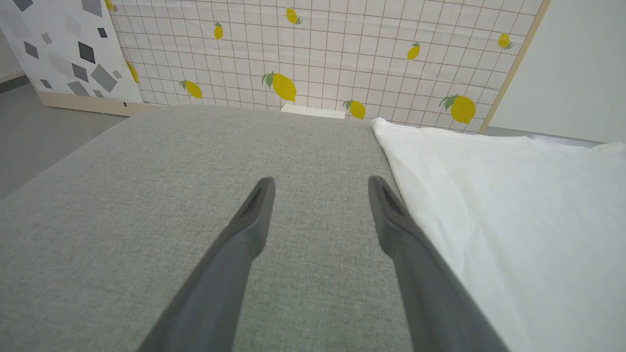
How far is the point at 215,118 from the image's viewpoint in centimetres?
31.7

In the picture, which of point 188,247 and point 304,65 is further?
point 304,65

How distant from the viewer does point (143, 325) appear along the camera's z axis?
127 millimetres

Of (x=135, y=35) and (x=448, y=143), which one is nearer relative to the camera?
(x=448, y=143)

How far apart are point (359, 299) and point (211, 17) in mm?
854

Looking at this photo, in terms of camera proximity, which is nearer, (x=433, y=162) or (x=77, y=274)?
(x=77, y=274)

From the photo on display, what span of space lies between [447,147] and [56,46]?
1.323 metres

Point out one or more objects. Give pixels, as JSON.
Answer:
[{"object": "small pale block", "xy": [313, 112]}]

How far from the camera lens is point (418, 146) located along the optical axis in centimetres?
27.3

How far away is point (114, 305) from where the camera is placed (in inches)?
5.29

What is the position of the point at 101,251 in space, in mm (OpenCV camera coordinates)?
(-145, 58, 161)

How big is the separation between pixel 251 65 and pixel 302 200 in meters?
0.720

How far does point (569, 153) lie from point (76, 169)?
0.572 metres

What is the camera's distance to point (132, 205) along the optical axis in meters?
0.195

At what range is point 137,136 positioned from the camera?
28.8 cm

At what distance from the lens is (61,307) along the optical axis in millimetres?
132

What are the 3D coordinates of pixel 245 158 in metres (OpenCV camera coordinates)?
(-0.068, -0.010, 0.249)

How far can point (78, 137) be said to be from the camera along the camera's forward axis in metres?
0.908
